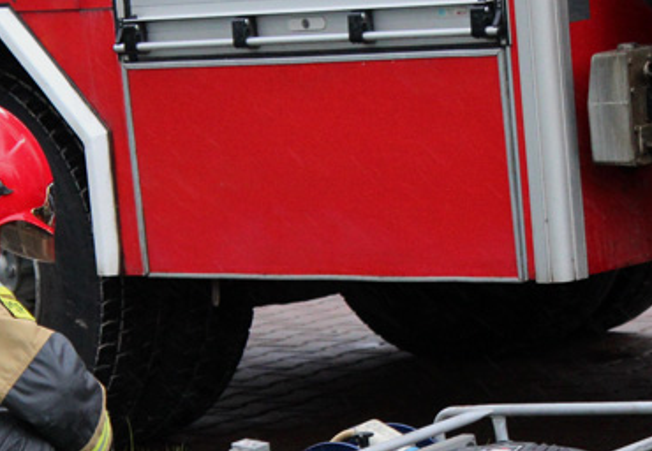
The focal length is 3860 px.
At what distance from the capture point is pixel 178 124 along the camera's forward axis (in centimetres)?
1103

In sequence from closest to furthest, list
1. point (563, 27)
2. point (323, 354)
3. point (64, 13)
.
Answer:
point (563, 27) < point (64, 13) < point (323, 354)

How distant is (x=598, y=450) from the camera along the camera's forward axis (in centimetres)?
1166

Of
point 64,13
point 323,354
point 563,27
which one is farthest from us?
point 323,354

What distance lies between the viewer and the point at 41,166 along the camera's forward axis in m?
8.05

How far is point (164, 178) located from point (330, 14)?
1.08 m

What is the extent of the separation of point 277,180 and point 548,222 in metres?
1.15

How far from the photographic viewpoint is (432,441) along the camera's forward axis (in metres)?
8.47

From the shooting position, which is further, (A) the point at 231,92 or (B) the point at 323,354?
(B) the point at 323,354

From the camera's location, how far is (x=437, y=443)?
810cm

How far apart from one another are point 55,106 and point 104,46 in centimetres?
32

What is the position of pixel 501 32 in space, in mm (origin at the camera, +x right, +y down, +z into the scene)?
(440, -485, 9733)

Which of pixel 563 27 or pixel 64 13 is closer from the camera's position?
pixel 563 27

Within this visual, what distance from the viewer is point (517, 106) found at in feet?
32.1

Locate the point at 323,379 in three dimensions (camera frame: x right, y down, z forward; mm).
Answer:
(-10, 585, 14658)

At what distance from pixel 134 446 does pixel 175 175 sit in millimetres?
1759

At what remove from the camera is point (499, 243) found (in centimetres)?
1000

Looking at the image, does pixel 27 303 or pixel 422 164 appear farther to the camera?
pixel 27 303

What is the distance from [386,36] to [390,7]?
9 cm

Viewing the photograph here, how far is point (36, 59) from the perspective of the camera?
11.5m

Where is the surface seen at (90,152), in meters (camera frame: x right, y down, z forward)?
(-0.69, -0.21, 11.32)

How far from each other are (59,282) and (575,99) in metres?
2.68

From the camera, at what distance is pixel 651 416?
1268 cm
